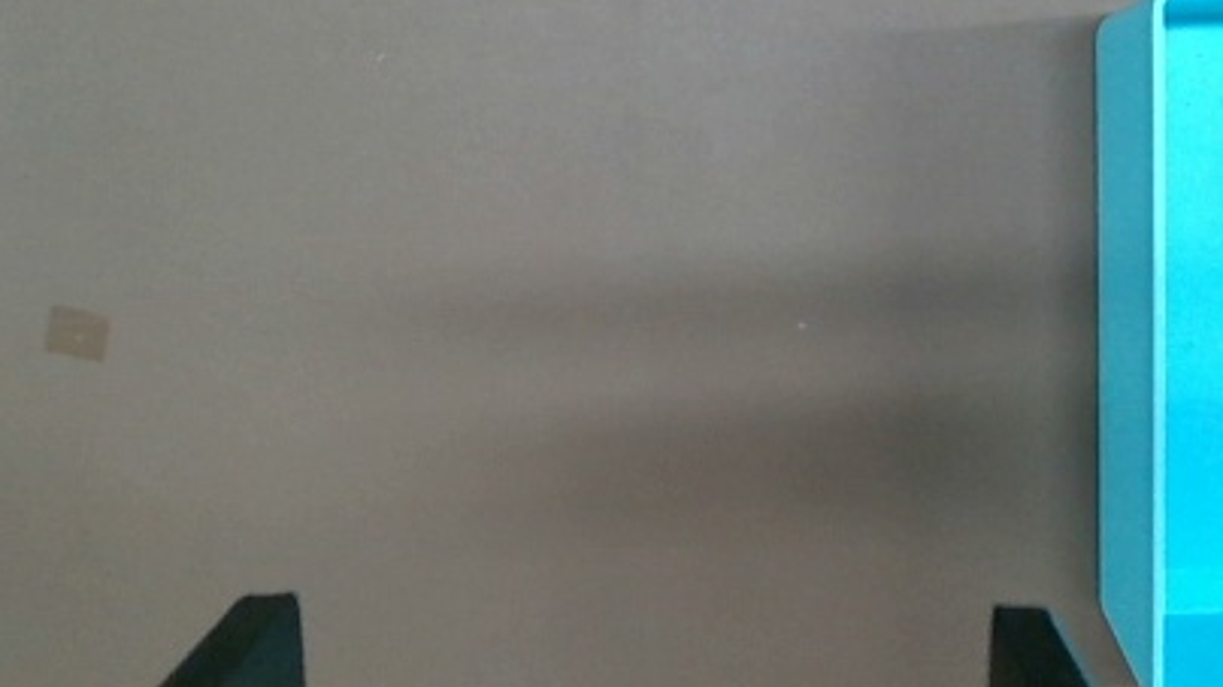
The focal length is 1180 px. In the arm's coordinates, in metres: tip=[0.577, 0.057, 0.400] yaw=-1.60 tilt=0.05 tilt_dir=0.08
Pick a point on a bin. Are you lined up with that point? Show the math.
Bin: pixel (1127, 355)
Going straight down, the gripper lands at: (708, 276)
Error right in the image ≈ 0.183 m
Error up in the image ≈ -0.032 m
Image right, in the arm's axes = (cos(yaw), sin(yaw)) = (cos(-1.60), sin(-1.60)) = (-0.029, -1.000)
Image up, in the arm's axes = (-sin(yaw), cos(yaw)) = (1.000, -0.029)
Move = error right · image right + error up · image up = 0.183 · (-0.029, -1.000) + (-0.032) · (1.000, -0.029) = (-0.037, -0.182) m
New position = tip + move = (0.577, 0.057) + (-0.037, -0.182) = (0.540, -0.125) m
Length of the move = √((-0.037)² + (-0.182)²) = 0.186 m
Lined up (within 0.02 m)? 0.186 ≥ 0.02, so no
